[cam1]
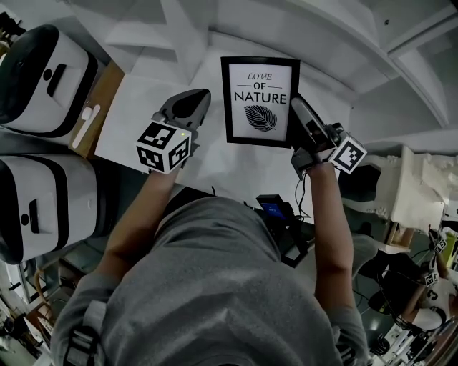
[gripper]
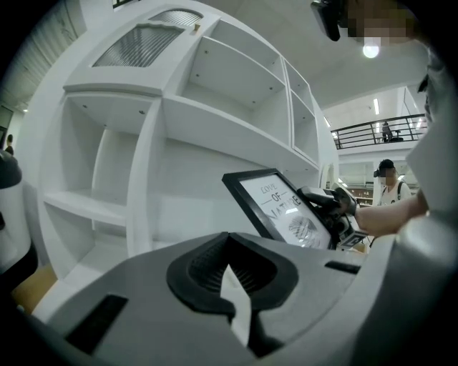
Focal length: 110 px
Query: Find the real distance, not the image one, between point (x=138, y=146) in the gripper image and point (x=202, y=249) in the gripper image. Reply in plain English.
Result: approx 0.206 meters
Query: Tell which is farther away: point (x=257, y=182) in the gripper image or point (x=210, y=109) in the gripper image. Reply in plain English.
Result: Point (x=210, y=109) in the gripper image, I'd say.
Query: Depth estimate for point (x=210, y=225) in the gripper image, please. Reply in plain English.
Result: Roughly 0.485 meters from the viewpoint.
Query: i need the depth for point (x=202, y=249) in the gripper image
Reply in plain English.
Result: Roughly 0.073 meters from the viewpoint.
